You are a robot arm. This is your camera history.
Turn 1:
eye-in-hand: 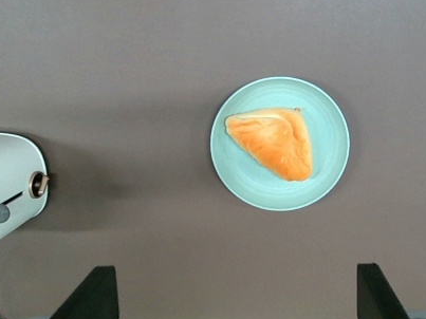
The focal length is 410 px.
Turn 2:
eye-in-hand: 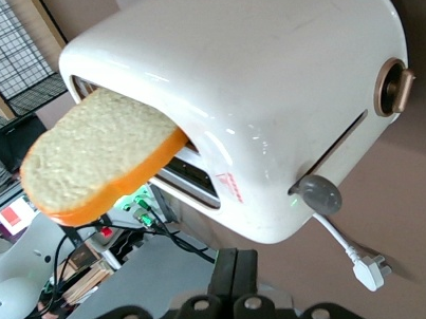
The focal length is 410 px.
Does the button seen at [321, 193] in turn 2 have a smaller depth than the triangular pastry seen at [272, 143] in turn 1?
Yes.
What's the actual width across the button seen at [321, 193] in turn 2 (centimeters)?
2.5
